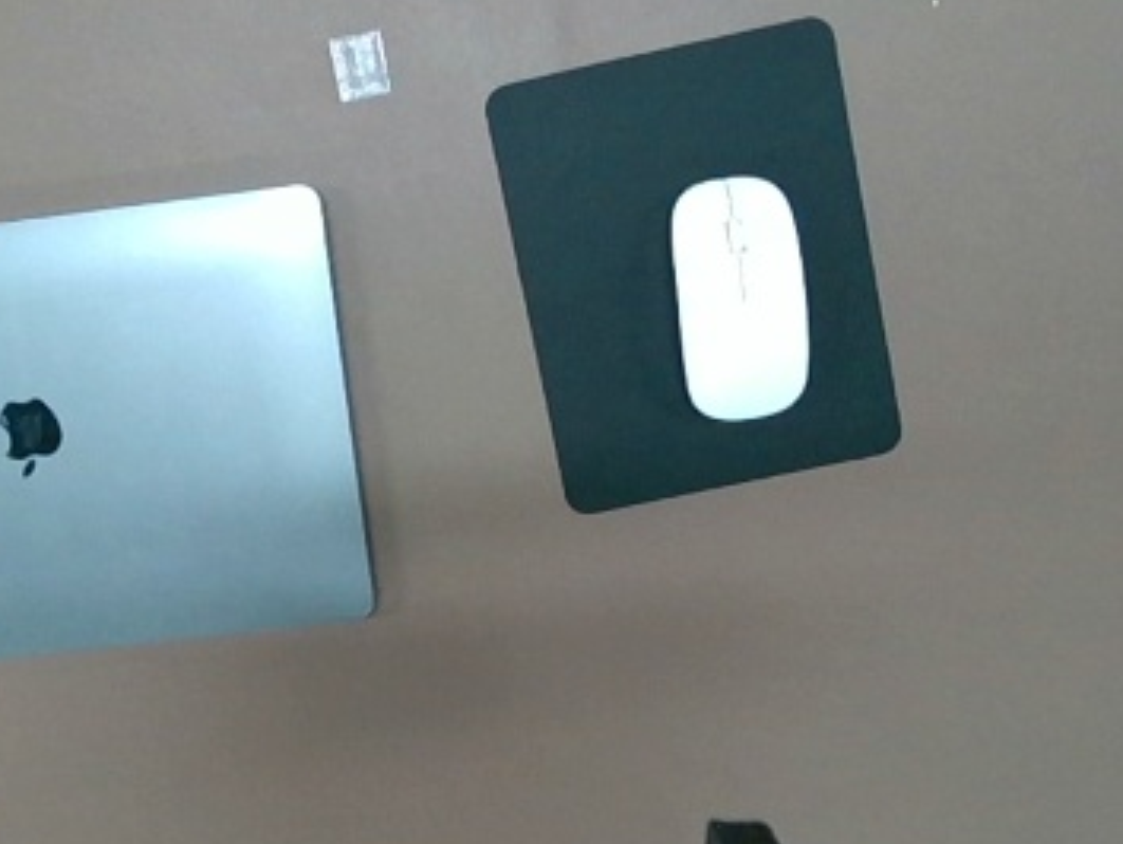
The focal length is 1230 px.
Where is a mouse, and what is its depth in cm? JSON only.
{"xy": [740, 293], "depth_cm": 56.6}
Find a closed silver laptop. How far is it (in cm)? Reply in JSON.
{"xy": [33, 423], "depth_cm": 58.9}
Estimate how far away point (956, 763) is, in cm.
60.5
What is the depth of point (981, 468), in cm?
58.7
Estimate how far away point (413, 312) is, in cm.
58.7
